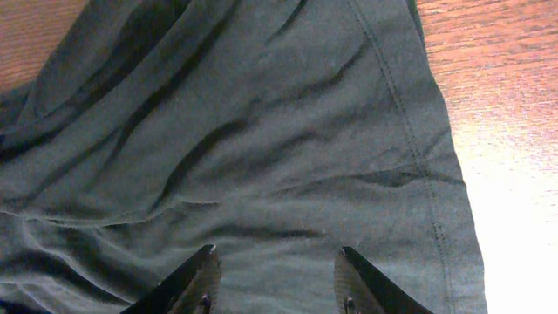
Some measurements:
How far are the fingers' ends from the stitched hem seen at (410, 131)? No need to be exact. Approx. 12cm.
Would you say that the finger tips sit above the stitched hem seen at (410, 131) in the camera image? No.
